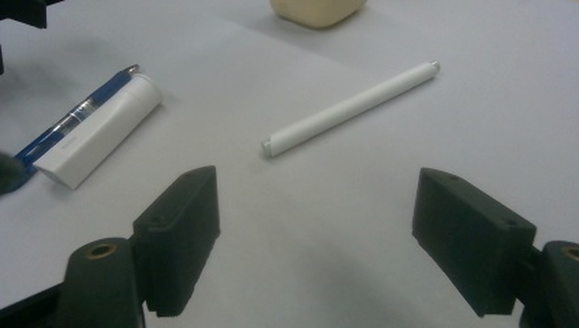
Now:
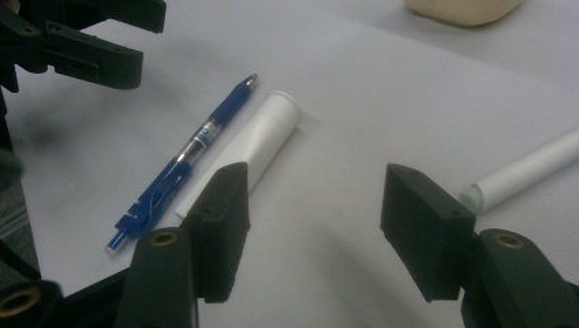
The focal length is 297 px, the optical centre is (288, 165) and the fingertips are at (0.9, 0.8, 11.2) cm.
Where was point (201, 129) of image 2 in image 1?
[78, 107]
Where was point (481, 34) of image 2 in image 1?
[325, 34]
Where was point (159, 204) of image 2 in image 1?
[29, 165]
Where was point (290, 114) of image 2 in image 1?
[148, 92]
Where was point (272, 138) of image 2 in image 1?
[130, 111]
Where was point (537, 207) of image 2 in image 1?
[314, 152]
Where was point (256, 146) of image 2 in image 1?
[112, 116]
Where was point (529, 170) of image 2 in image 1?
[309, 126]
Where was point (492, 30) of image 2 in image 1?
[333, 31]
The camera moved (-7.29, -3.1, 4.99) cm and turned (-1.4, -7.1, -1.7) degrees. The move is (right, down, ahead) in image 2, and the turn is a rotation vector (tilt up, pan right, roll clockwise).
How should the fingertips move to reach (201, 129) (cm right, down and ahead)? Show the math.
In image 1: (78, 107)
Lens distortion: small
With the camera's turn undone = (78, 107) rotated by (1.4, 7.1, 1.7) degrees = (130, 99)
Shift in x = 130 - 201 = -71 px
Pixels from centre = 130 - 288 = -158 px
Depth = (focal length × move right - pixels from centre × move ahead) / shift = (297 × (-7.29) - (-158) × 4.99) / (-71) = (-2165.13 - (-788.42)) / (-71) = -1376.71 / (-71) = 19.4 cm
Right of the camera = (x - centre x) × depth / focal length = (201 - 288) × 19.4 / 297 = -5.7 cm
Down from the camera = (y - centre y) × depth / focal length = (129 - 165) × 19.4 / 297 = -2.4 cm
Offset = (right, down, depth) - fingertips = (-5.7, -2.4, 19.4) - (0.9, 0.8, 11.2) = (-6.6, -3.2, 8.2) cm
Would the fingertips close on that exact spot? no
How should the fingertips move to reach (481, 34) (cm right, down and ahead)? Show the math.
In image 1: (325, 34)
Lens distortion: small
With the camera's turn undone = (325, 34) rotated by (1.4, 7.1, 1.7) degrees = (368, 24)
Shift in x = 368 - 481 = -113 px
Pixels from centre = 368 - 288 = 80 px
Depth = (focal length × move right - pixels from centre × move ahead) / shift = (297 × (-7.29) - 80 × 4.99) / (-113) = (-2165.13 - 399.2) / (-113) = -2564.33 / (-113) = 22.7 cm
Right of the camera ≈ 14.9 cm
Down from the camera ≈ -10.1 cm
Offset = (right, down, depth) - fingertips = (14.9, -10.1, 22.7) - (0.9, 0.8, 11.2) = (14.0, -10.9, 11.5) cm
Would the fingertips close on that exact spot? no
